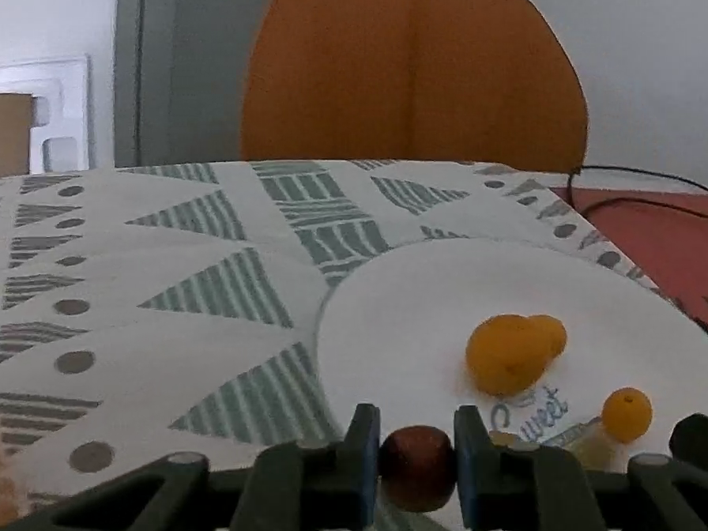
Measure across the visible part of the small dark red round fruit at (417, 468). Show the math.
Real span ≈ 2.1 cm
Edges: (417, 425), (417, 512)
Span in pixels = 512 - 425 = 87 px
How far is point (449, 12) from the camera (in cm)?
72.6
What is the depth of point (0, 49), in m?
1.150
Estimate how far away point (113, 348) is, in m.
0.243
